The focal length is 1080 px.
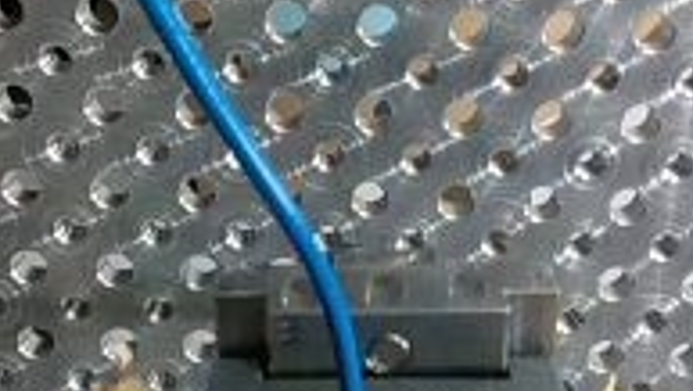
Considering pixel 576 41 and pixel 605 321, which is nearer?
pixel 576 41

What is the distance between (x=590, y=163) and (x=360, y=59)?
0.06 m

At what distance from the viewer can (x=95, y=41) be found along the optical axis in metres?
0.24

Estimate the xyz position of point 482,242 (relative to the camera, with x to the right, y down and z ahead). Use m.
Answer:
(0.032, 0.011, 0.256)

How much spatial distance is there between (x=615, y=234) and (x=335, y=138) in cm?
7.0

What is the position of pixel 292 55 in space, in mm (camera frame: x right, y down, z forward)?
(-12, -31, 240)

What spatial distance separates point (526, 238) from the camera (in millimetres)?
256

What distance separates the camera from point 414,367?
12.4cm

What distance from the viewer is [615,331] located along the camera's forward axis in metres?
0.27

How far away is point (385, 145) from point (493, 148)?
0.03m

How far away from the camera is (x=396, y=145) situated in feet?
0.81

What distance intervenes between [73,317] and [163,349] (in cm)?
2.3

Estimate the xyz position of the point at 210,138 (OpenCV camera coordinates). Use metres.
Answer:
(-0.031, -0.013, 0.247)

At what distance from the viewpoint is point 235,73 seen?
242 millimetres

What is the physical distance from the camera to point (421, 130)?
0.25m

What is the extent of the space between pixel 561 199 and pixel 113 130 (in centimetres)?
10.4

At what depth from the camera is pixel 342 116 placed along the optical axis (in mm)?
245

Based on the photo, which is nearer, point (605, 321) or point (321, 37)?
point (321, 37)

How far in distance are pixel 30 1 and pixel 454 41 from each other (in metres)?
0.09

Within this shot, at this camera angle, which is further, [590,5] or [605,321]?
[605,321]

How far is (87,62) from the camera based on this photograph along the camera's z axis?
24.0cm
